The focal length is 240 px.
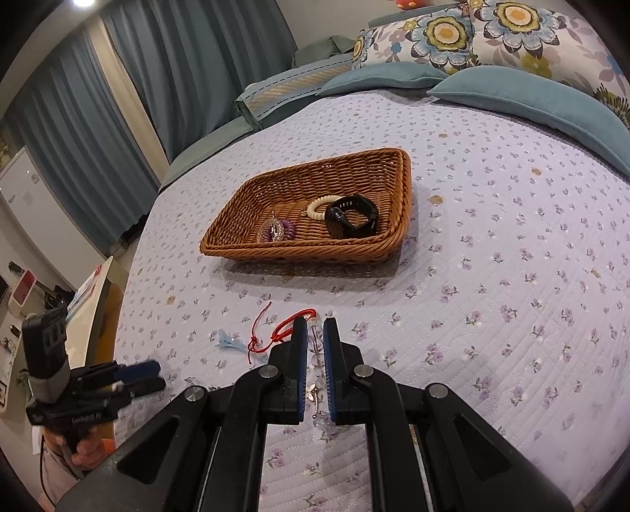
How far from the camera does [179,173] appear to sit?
119.2 centimetres

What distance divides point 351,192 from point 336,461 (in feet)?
1.117

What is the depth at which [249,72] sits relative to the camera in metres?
1.713

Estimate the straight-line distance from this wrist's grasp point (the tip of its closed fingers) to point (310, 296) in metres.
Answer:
0.140

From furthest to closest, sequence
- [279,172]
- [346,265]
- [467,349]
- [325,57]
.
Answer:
[325,57] > [279,172] > [346,265] > [467,349]

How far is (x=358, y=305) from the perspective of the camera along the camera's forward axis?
238 millimetres

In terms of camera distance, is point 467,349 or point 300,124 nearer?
point 467,349

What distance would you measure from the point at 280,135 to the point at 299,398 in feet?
2.913

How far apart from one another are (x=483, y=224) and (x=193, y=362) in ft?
1.277

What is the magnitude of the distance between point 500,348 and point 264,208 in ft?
1.339

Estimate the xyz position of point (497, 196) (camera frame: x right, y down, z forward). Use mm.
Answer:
(262, -95, 264)

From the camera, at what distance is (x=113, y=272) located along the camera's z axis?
33.25 inches

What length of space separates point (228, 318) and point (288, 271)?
0.323 ft

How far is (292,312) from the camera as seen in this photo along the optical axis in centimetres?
26.3

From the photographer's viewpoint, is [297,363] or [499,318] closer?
[297,363]

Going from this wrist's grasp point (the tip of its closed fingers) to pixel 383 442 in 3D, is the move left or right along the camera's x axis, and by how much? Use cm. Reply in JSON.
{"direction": "right", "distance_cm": 1.6}

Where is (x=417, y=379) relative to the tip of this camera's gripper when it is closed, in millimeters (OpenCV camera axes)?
(81, 56, 34)

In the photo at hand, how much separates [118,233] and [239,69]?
2.034m

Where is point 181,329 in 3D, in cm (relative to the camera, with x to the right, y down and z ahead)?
(-18.8, 9.5, 29.8)

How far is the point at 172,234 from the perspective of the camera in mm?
534

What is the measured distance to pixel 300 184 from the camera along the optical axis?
0.389 meters

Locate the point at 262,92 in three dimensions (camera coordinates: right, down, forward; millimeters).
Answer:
(-252, -838, 963)

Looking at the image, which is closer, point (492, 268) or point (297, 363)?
point (297, 363)

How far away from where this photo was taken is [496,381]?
0.431 ft

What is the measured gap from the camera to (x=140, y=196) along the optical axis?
184.3cm

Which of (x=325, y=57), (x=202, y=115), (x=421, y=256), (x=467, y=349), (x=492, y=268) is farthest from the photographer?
(x=202, y=115)

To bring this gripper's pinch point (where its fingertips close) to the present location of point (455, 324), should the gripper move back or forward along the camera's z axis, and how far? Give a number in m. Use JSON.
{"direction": "forward", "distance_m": 0.051}
